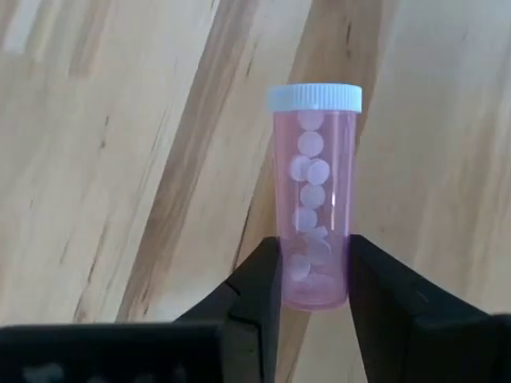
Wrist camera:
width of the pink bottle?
0.024 metres

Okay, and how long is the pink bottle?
0.068 metres

